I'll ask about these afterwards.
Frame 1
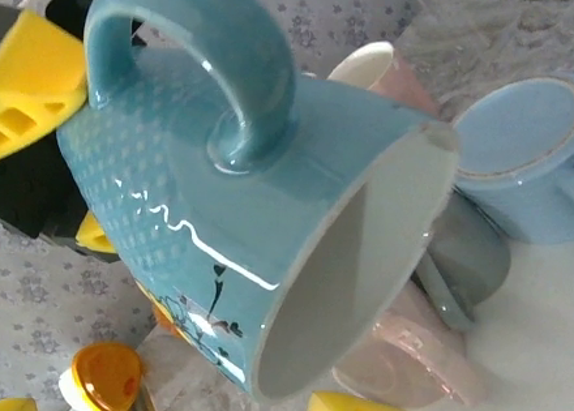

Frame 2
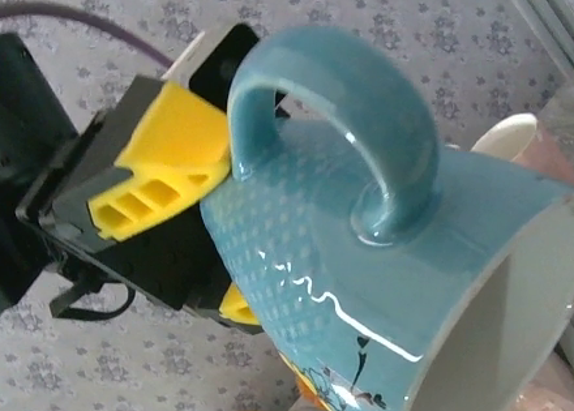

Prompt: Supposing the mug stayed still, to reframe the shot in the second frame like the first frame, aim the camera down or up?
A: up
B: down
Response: B

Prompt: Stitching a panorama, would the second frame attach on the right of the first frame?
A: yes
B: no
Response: B

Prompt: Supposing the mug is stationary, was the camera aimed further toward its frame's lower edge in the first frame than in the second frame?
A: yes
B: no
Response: A

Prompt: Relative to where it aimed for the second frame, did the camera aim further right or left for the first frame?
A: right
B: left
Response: A

